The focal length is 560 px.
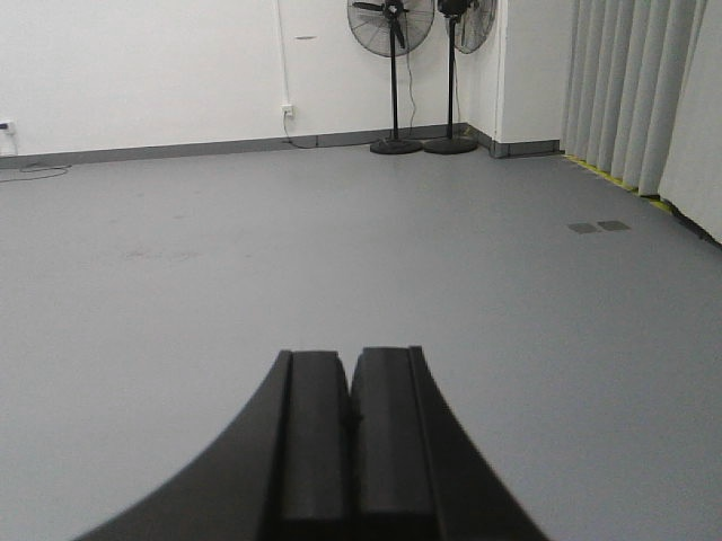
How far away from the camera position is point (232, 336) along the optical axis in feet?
5.876

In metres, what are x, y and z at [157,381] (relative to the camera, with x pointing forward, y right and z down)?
(1.593, -0.543, 0.387)

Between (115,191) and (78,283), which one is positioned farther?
(115,191)

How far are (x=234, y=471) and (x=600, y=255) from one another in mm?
2306

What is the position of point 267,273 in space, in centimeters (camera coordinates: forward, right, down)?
(220.6, -31.8, 11.0)

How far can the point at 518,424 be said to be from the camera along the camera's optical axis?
1358mm

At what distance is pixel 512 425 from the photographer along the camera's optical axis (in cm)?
135.5

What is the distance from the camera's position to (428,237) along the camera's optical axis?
2.440 metres

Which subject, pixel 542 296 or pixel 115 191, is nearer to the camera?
pixel 542 296

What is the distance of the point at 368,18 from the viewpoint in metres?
3.742

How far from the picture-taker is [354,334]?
1.757m

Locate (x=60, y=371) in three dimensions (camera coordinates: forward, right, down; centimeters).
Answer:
(166.9, -85.5, 37.4)

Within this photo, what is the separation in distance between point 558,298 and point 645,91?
50.36 inches

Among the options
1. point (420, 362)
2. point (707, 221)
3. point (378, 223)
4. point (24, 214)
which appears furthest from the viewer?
point (24, 214)

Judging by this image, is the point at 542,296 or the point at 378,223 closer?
the point at 542,296

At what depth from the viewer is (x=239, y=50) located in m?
3.811

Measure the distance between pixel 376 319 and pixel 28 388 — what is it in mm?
1043

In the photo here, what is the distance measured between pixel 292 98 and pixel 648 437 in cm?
324.6

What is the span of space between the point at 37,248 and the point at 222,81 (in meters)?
1.827

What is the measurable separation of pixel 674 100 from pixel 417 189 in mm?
1245

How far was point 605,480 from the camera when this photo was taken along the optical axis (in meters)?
1.191

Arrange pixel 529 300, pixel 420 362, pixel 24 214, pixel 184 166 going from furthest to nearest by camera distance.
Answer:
pixel 184 166 → pixel 24 214 → pixel 529 300 → pixel 420 362

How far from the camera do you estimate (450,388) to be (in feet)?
4.874
